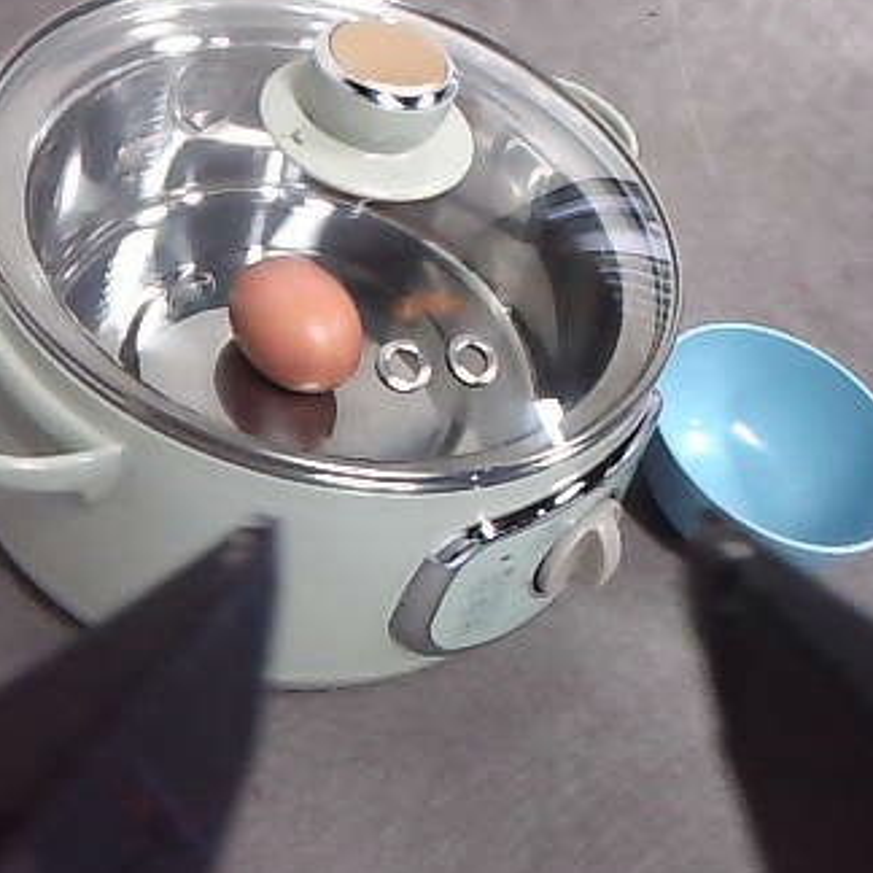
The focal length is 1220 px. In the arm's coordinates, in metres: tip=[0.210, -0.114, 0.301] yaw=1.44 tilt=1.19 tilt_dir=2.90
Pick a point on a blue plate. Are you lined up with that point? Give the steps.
Blue plate: pixel (785, 445)
Where the gripper would land if lowered straight down: below the picture
Error right in the picture ≈ 0.218 m
Error up in the picture ≈ 0.286 m
Picture right, in the arm's axes = (cos(yaw), sin(yaw)) = (cos(1.44), sin(1.44)) = (0.130, 0.991)
Picture up, in the arm's axes = (-sin(yaw), cos(yaw)) = (-0.991, 0.130)
Move = error right × picture right + error up × picture up = 0.218 × (0.130, 0.991) + 0.286 × (-0.991, 0.130) = (-0.255, 0.253) m
Target = tip + move = (0.210, -0.114) + (-0.255, 0.253) = (-0.045, 0.139) m
Length of the move = √((-0.255)² + 0.253²) = 0.359 m
Lined up (within 0.02 m)? 0.359 ≥ 0.02, so no
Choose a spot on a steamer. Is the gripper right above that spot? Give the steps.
Steamer: pixel (184, 521)
Where the gripper would land if lowered straight down: below the picture
Error right in the picture ≈ -0.036 m
Error up in the picture ≈ 0.135 m
Picture right, in the arm's axes = (cos(yaw), sin(yaw)) = (cos(1.44), sin(1.44)) = (0.130, 0.991)
Picture up, in the arm's axes = (-sin(yaw), cos(yaw)) = (-0.991, 0.130)
Move = error right × picture right + error up × picture up = -0.036 × (0.130, 0.991) + 0.135 × (-0.991, 0.130) = (-0.138, -0.018) m
Target = tip + move = (0.210, -0.114) + (-0.138, -0.018) = (0.072, -0.132) m
Length of the move = √((-0.138)² + (-0.018)²) = 0.139 m
Lined up (within 0.02 m)? 0.139 ≥ 0.02, so no
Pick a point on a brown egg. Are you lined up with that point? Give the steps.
Brown egg: pixel (297, 321)
Where the gripper would land if lowered straight down: below the picture
Error right in the picture ≈ -0.013 m
Error up in the picture ≈ 0.242 m
Picture right, in the arm's axes = (cos(yaw), sin(yaw)) = (cos(1.44), sin(1.44)) = (0.130, 0.991)
Picture up, in the arm's axes = (-sin(yaw), cos(yaw)) = (-0.991, 0.130)
Move = error right × picture right + error up × picture up = -0.013 × (0.130, 0.991) + 0.242 × (-0.991, 0.130) = (-0.242, 0.019) m
Target = tip + move = (0.210, -0.114) + (-0.242, 0.019) = (-0.032, -0.095) m
Length of the move = √((-0.242)² + 0.019²) = 0.243 m
Lined up (within 0.02 m)? 0.243 ≥ 0.02, so no
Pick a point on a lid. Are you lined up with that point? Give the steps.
Lid: pixel (494, 238)
Where the gripper would land if lowered straight down: below the picture
Error right in the picture ≈ 0.064 m
Error up in the picture ≈ 0.321 m
Picture right, in the arm's axes = (cos(yaw), sin(yaw)) = (cos(1.44), sin(1.44)) = (0.130, 0.991)
Picture up, in the arm's axes = (-sin(yaw), cos(yaw)) = (-0.991, 0.130)
Move = error right × picture right + error up × picture up = 0.064 × (0.130, 0.991) + 0.321 × (-0.991, 0.130) = (-0.310, 0.105) m
Target = tip + move = (0.210, -0.114) + (-0.310, 0.105) = (-0.100, -0.009) m
Length of the move = √((-0.310)² + 0.105²) = 0.327 m
Lined up (within 0.02 m)? 0.327 ≥ 0.02, so no
